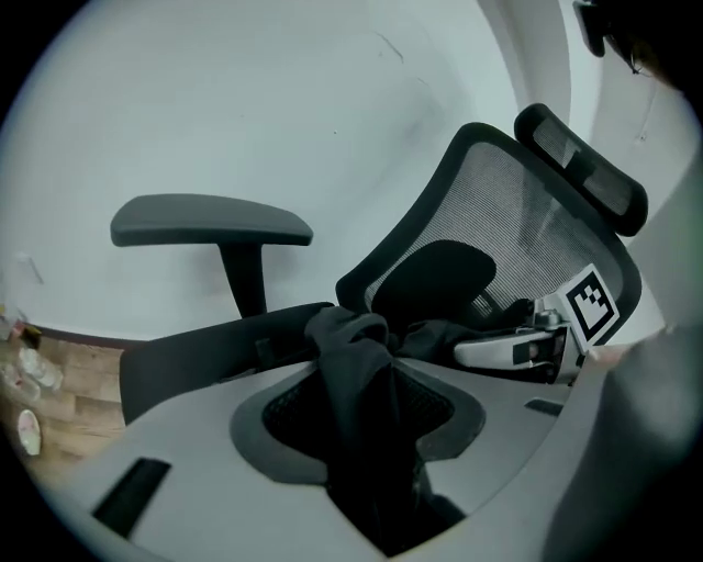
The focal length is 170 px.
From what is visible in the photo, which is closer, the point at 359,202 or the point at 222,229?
the point at 222,229

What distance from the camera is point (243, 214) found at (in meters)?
0.170

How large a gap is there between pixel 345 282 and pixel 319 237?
118mm

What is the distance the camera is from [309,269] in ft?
1.360

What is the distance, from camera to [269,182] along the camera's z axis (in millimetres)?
236

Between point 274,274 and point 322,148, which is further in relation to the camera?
point 274,274

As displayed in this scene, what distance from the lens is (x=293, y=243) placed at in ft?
0.696

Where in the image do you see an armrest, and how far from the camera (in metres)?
(209, 221), 0.133 metres

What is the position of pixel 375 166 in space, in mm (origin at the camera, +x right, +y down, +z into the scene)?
(46, -233, 296)

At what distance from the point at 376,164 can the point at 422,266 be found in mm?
224

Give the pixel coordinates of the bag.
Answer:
(355, 361)

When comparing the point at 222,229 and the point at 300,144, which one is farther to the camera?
the point at 300,144

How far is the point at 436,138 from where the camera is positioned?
0.292 metres

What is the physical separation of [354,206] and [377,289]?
18.7 cm

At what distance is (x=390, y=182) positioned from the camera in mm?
339

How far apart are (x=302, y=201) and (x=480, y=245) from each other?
0.335 metres

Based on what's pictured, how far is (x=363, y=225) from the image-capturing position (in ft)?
1.295

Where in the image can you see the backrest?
(516, 218)

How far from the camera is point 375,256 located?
32.6cm

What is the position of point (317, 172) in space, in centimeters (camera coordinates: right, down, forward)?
(-6.1, -19.2, 26.1)
